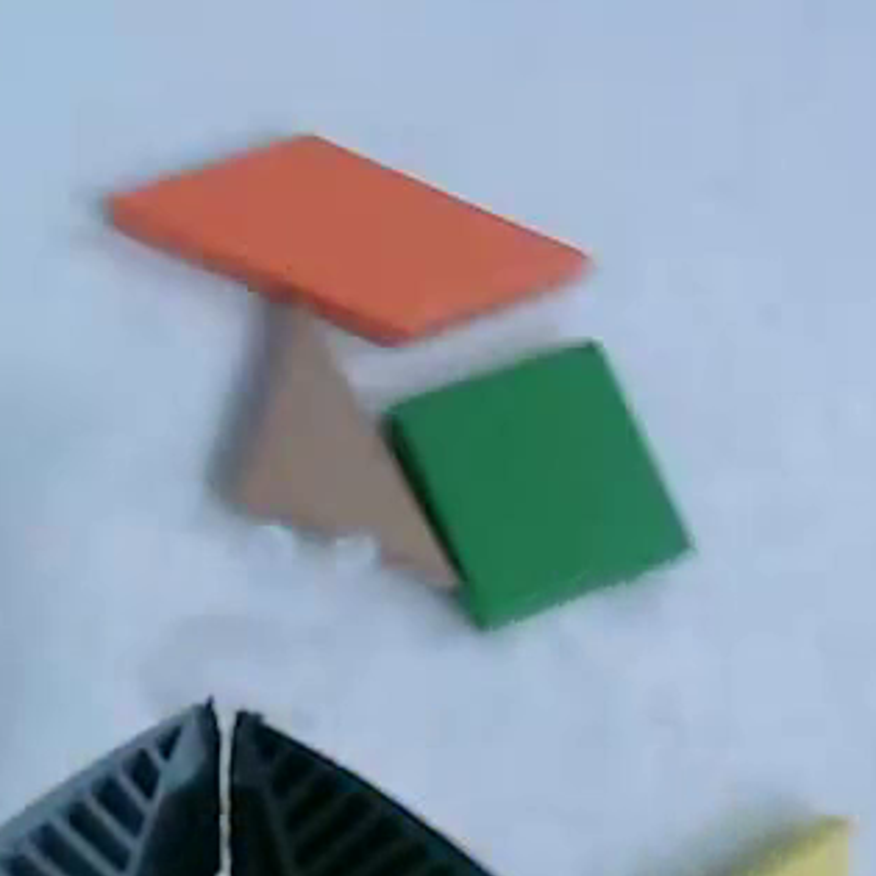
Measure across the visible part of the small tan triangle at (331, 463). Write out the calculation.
True size ≈ 2.3 cm
Edges: (248, 510), (379, 437)
Apparent size = sqrt((379 - 248)^2 + (510 - 437)^2) = 150 px
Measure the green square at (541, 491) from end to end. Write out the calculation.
True size ≈ 3.6 cm
Edges: (487, 373), (586, 590)
Apparent size = sqrt((586 - 487)^2 + (590 - 373)^2) = 239 px
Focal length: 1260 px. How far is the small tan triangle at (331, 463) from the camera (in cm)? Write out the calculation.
Distance = focal length * true size / apparent size = 1260 * 2.3 / 150 = 19.3 cm
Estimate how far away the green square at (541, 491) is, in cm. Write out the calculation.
Distance = focal length * true size / apparent size = 1260 * 3.6 / 239 = 19.0 cm
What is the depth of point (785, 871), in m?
0.17
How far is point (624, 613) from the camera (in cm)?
18.5
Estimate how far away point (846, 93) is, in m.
0.22
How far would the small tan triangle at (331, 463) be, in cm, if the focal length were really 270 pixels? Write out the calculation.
Distance = focal length * true size / apparent size = 270 * 2.3 / 150 = 4.1 cm
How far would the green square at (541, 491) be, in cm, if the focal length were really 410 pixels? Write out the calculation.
Distance = focal length * true size / apparent size = 410 * 3.6 / 239 = 6.2 cm
